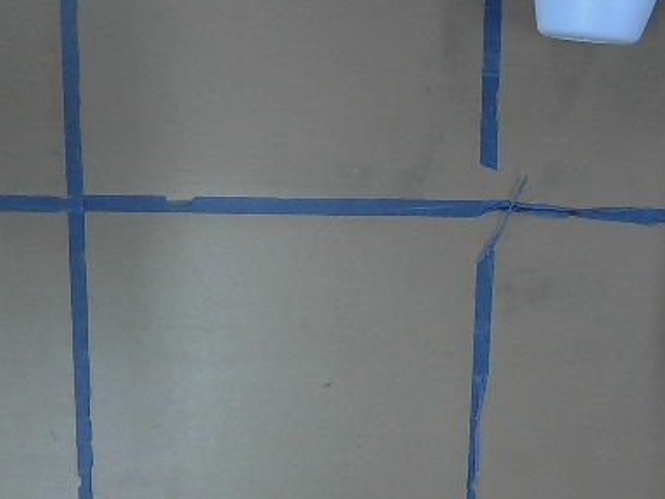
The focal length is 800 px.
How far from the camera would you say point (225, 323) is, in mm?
490 mm

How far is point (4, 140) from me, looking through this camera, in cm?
48.8 cm

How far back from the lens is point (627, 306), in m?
0.470 m

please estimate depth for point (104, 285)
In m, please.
0.493 m

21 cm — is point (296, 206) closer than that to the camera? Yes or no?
no

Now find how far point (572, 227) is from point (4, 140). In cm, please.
34.1 cm

